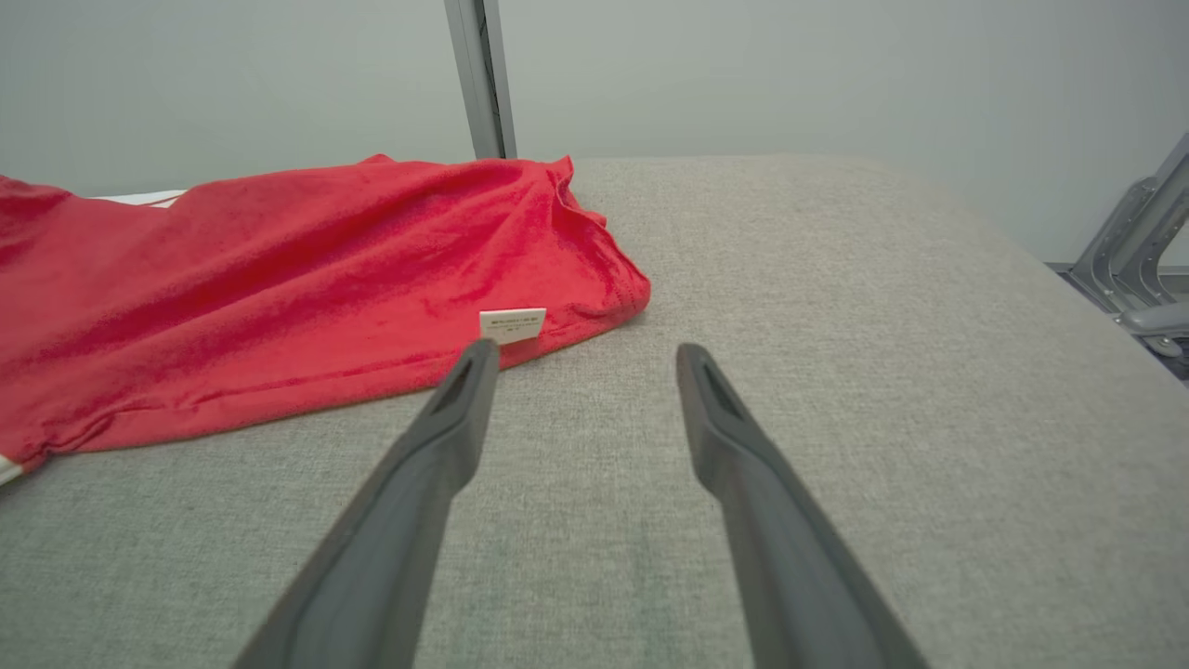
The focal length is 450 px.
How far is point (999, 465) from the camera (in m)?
0.164
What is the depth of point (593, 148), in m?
0.663
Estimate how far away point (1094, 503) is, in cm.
15.2
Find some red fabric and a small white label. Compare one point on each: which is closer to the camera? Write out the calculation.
Red fabric: pixel (274, 300), depth ≈ 20.5 cm
Small white label: pixel (509, 326), depth ≈ 18.3 cm
Depths: 18.3 < 20.5
Closer: small white label
